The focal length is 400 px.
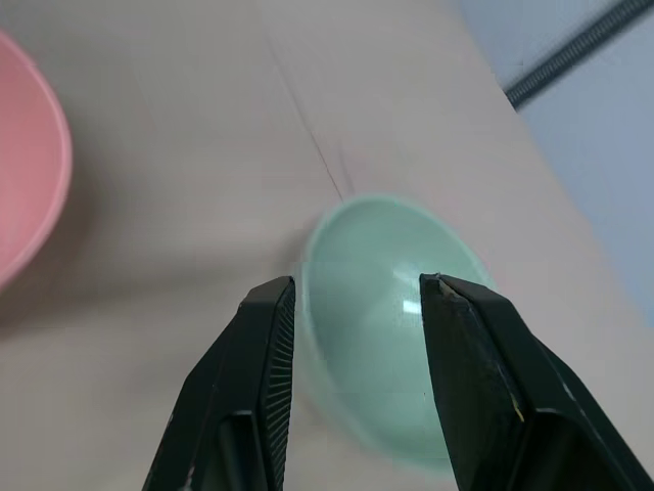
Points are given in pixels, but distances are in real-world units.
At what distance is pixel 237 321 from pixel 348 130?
0.249m

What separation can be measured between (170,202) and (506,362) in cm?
17.1

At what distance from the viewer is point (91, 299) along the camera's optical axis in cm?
15.5

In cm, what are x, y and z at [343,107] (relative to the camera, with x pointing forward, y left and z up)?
(30.9, -1.7, 10.5)

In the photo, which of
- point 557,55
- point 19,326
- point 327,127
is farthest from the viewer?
point 557,55

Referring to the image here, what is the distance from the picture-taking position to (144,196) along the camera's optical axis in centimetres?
18.7

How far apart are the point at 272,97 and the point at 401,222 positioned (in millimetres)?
122

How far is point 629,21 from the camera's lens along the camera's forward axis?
21.48 inches

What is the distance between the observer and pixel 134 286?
167mm

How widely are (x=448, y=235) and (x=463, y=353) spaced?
0.170 m

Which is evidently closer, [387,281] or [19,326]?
[19,326]

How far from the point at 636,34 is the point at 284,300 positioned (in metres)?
0.698

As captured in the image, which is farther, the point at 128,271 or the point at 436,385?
the point at 128,271

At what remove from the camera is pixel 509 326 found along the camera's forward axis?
6.7 cm

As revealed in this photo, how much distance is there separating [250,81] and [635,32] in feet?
1.898

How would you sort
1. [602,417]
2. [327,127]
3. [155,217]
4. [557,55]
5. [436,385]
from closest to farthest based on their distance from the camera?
[602,417]
[436,385]
[155,217]
[327,127]
[557,55]

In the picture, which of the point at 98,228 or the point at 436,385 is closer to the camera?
the point at 436,385

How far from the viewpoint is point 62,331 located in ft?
0.476

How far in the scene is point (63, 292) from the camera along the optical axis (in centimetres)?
15.0

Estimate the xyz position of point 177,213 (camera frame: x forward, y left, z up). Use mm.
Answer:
(194, 69, 15)

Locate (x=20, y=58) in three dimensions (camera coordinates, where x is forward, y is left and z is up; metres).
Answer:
(0.140, 0.106, 0.066)

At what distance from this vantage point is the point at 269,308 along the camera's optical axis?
0.256 feet

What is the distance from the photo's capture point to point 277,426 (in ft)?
0.226
